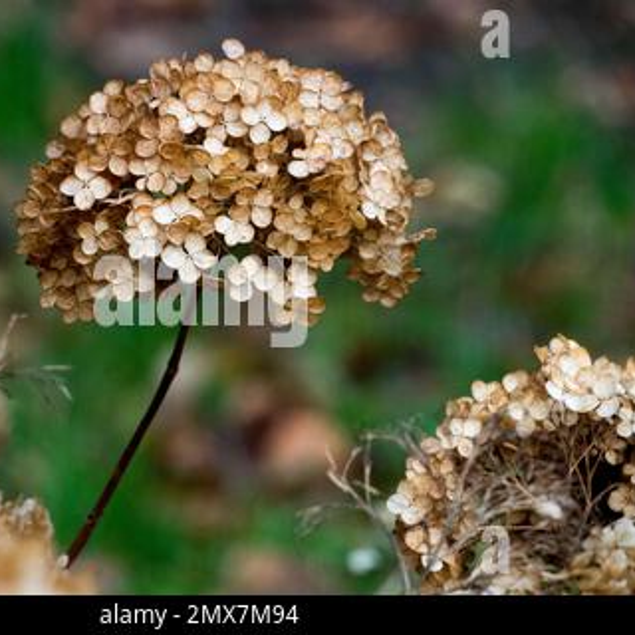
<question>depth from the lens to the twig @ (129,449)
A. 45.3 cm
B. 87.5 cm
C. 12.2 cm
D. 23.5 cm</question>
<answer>B.</answer>
